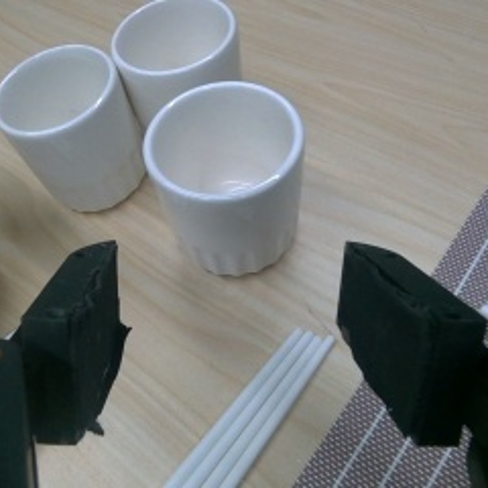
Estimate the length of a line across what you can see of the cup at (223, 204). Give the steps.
Real size ≈ 8.6 cm
Edges: (223, 82), (223, 275)
Size in the image = 275 - 82 = 193 px
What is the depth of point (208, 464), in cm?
17.6
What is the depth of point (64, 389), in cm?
7.1
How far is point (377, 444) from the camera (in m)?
0.171
